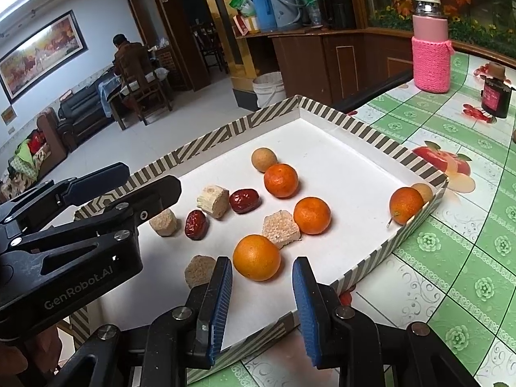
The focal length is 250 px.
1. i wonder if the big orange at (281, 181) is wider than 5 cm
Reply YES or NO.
NO
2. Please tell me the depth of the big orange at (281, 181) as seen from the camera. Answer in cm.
22.7
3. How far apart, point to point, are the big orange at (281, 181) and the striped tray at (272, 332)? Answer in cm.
13.4
